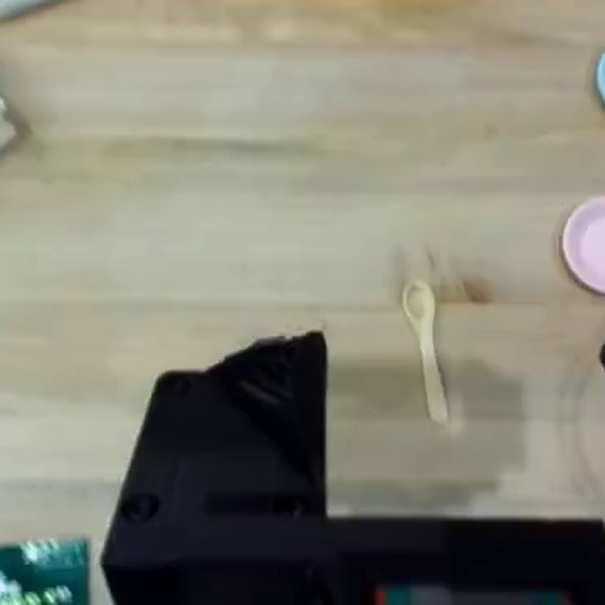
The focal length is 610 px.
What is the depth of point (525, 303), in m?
0.481
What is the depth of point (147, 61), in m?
0.516
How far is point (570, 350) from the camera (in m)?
0.475
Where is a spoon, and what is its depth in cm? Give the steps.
Location: (420, 301)
Edge pixels: (416, 281), (433, 421)
Span in the image = sqrt((433 - 416)^2 + (421 - 281)^2) = 141 px
Actual span: about 10.9 cm
Distance from the camera = focal length * actual span / span in the image = 610 * 10.9 / 141 = 47.2 cm
